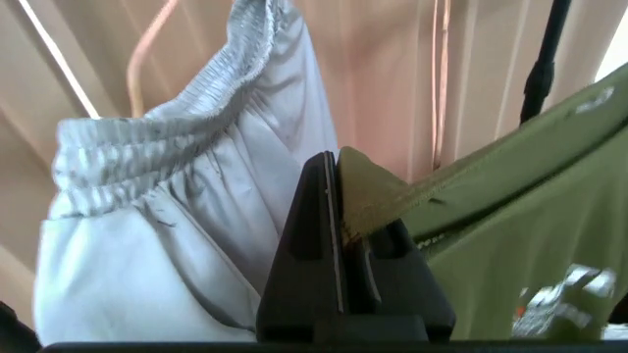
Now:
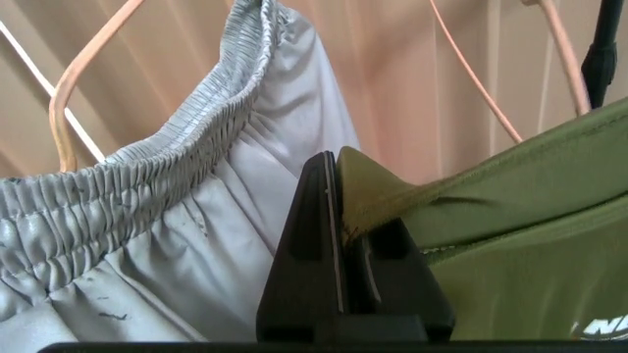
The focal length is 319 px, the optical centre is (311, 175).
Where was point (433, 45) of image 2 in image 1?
[414, 39]
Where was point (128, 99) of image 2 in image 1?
[127, 61]
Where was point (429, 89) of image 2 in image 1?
[407, 80]
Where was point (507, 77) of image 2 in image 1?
[478, 76]
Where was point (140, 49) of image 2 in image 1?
[143, 14]
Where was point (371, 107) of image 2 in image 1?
[353, 91]
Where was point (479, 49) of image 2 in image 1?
[455, 47]
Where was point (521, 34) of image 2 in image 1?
[494, 38]
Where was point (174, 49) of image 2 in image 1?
[175, 17]
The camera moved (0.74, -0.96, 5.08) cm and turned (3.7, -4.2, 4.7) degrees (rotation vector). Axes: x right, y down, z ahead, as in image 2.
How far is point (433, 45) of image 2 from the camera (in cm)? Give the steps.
Match in image 1: (414, 39)
Lens distortion: small
Without the rotation = (414, 39) rotated by (-3.7, 4.2, -4.7) degrees = (427, 51)
Shift in x = 427 - 433 = -6 px, too small to triangulate
Estimated depth ~ 56.0 cm
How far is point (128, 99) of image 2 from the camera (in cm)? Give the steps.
Match in image 1: (127, 61)
Lens distortion: small
Without the rotation = (127, 61) rotated by (-3.7, 4.2, -4.7) degrees = (153, 101)
Shift in x = 153 - 128 = 25 px
Pixels from centre = 153 - 311 = -158 px
Depth = (focal length * move right - pixels from centre * move ahead) / shift = (319 * 0.74 - (-158) * 5.08) / 25 = (236.06 - (-802.64)) / 25 = 1038.7 / 25 = 41.5 cm
